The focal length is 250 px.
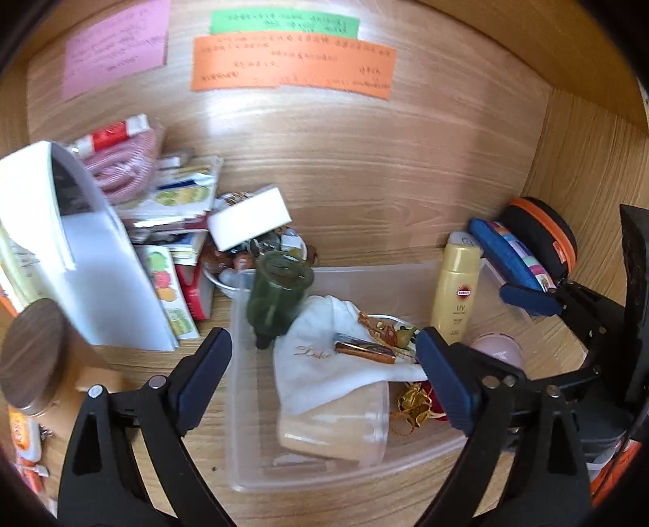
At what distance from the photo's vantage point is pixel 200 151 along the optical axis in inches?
8.73

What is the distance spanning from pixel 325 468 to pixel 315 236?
26.3 centimetres

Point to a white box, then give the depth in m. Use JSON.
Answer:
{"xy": [249, 217], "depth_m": 0.209}

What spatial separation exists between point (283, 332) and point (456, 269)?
159 millimetres

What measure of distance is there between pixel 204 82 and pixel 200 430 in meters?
0.315

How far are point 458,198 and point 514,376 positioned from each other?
1.107ft

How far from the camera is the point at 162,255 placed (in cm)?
16.2

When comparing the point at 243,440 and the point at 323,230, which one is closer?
the point at 243,440

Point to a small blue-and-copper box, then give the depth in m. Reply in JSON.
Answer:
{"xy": [364, 352], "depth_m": 0.165}

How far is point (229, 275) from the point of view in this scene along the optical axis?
21.6cm

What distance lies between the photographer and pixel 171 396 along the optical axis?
6.2cm

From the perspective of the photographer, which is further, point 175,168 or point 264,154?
point 264,154

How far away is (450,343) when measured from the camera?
218mm

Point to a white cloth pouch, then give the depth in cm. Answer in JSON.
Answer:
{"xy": [312, 364], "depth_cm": 14.3}

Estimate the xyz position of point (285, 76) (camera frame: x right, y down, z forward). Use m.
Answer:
(-0.038, -0.183, 0.193)

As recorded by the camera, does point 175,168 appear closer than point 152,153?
No

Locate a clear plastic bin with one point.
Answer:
(243, 405)

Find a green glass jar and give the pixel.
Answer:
(277, 298)

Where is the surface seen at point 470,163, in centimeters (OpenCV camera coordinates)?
(21.5, -14.6, 30.1)

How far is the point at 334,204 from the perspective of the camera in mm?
302

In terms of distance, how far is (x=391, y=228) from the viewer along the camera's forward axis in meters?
0.346

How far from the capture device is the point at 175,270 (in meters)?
0.175

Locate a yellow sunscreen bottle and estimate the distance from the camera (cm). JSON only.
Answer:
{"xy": [454, 296], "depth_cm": 20.8}
